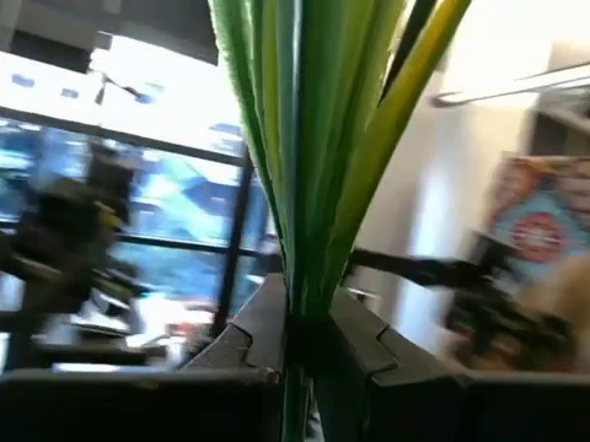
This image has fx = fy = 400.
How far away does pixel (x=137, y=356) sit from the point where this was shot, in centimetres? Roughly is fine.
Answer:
109 cm
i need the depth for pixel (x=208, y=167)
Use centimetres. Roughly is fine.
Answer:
357 cm
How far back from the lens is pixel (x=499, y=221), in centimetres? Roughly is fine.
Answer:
194 cm
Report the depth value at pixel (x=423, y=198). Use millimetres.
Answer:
3626 mm
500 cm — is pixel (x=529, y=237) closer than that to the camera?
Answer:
Yes
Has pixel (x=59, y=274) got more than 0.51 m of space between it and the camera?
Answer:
No
